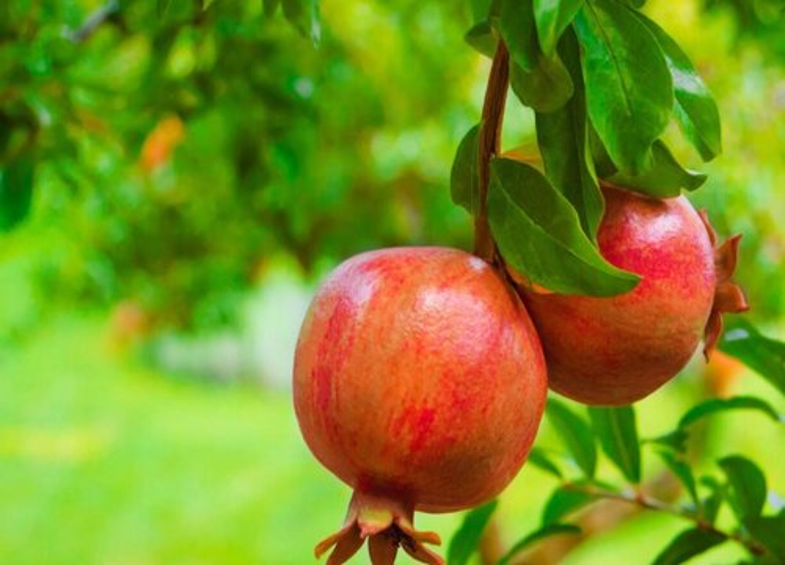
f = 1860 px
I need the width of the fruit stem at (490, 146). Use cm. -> The width of the fruit stem at (490, 146) is 0.7 centimeters.
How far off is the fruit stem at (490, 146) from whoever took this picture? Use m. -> From the viewpoint of this photo, the fruit stem at (490, 146) is 0.619 meters away.
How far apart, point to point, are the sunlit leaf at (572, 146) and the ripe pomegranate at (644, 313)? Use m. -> distance from the sunlit leaf at (572, 146) to the ripe pomegranate at (644, 313) is roughly 0.060 meters
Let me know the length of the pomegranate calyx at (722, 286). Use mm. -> The maximum extent of the pomegranate calyx at (722, 286) is roughly 52 millimeters.
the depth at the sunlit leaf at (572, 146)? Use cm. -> In camera coordinates, the sunlit leaf at (572, 146) has a depth of 61.2 centimeters.
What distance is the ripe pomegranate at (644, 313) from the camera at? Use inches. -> Measured from the camera, the ripe pomegranate at (644, 313) is 24.0 inches away.
